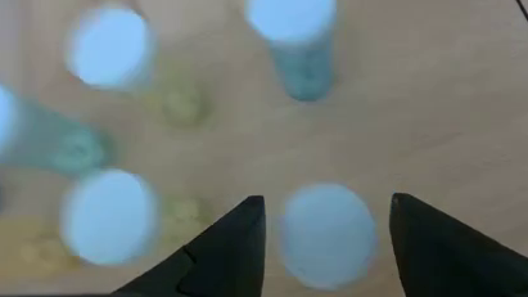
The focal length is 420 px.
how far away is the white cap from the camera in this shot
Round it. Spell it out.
Eleven centimetres
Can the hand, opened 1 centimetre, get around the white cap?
No
